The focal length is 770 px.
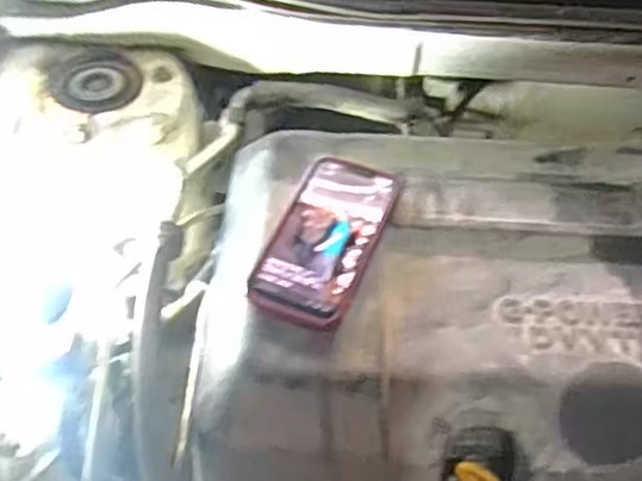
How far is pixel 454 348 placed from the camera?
0.551 meters

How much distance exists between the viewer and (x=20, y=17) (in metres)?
0.773

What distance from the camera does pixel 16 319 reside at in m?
0.730

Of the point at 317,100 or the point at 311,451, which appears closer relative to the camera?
the point at 311,451

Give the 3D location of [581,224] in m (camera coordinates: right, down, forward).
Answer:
(0.210, -0.013, 0.619)

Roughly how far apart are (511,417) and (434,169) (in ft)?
0.719

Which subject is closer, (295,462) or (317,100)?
(295,462)

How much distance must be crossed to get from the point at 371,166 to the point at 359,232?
7.6cm

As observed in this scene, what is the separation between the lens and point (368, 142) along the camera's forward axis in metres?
0.685

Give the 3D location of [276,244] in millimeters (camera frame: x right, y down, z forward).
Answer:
(-34, 3, 584)

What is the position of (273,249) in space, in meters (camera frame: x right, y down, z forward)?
(-0.036, 0.007, 0.582)

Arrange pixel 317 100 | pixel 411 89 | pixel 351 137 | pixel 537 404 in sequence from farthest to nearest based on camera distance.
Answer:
pixel 411 89 → pixel 317 100 → pixel 351 137 → pixel 537 404

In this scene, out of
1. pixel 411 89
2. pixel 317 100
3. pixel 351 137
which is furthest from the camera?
pixel 411 89

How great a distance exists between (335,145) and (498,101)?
1.226 feet

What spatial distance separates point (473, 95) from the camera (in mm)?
942

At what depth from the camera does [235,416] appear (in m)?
0.533

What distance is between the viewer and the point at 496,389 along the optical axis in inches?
21.15

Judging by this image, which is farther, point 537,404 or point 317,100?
point 317,100

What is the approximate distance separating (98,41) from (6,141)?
0.571ft

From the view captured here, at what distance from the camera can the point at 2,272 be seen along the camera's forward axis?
2.351ft

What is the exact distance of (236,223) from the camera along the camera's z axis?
628mm

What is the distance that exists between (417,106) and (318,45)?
0.168m

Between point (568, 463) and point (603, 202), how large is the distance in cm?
22.1
